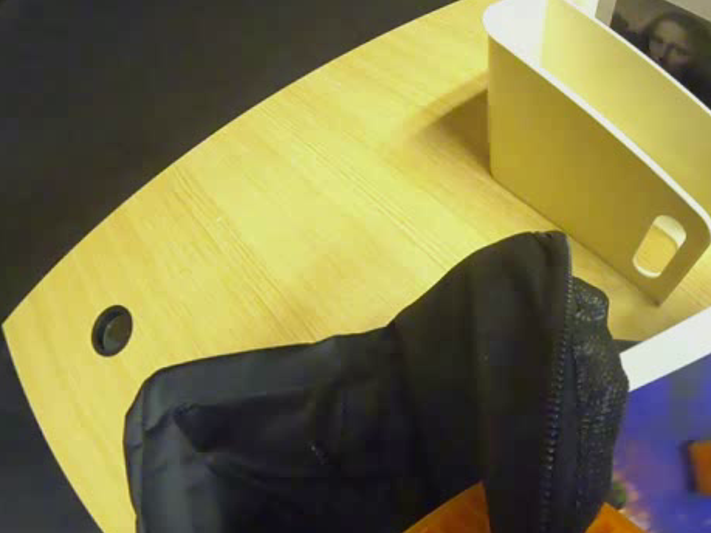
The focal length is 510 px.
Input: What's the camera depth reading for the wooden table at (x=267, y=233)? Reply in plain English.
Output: It's 49.2 cm away.
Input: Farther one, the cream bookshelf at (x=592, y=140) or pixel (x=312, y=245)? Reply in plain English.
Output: That's pixel (x=312, y=245).
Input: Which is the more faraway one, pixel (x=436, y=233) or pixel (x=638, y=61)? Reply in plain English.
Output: Pixel (x=436, y=233) is further.
